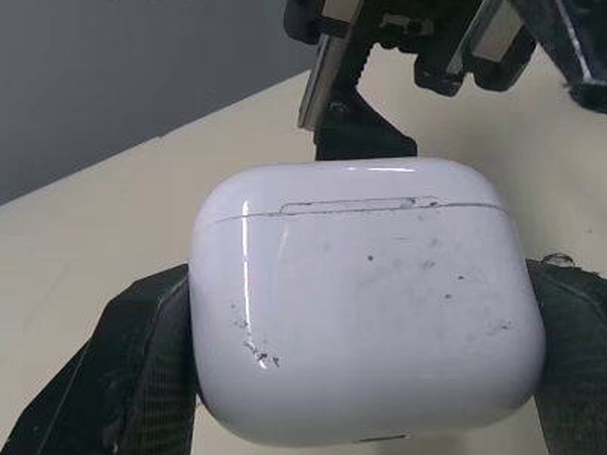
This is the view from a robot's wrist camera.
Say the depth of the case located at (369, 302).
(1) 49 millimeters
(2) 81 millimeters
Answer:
2
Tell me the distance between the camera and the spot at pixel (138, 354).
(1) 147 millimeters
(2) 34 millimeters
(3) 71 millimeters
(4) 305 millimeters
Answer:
3
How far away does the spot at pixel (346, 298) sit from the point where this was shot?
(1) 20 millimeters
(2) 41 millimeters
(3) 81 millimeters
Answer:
3
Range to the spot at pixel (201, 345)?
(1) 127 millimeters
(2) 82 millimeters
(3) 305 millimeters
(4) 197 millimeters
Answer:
2
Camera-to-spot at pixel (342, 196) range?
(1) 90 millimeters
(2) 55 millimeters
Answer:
1
